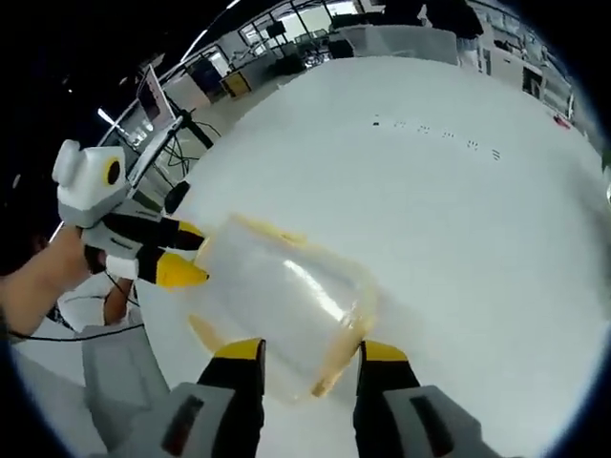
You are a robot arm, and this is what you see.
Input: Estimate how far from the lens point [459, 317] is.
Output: 13.8 cm
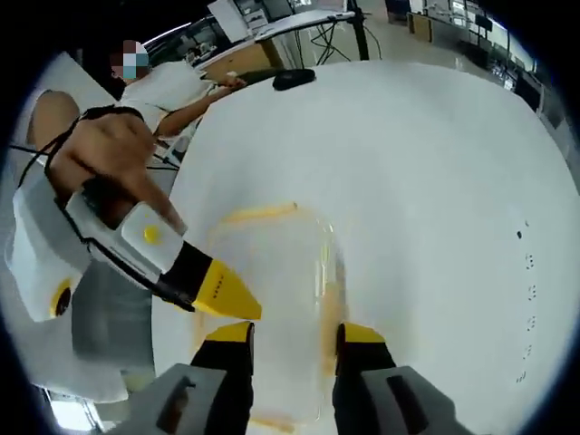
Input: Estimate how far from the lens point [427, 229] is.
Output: 17.1 cm
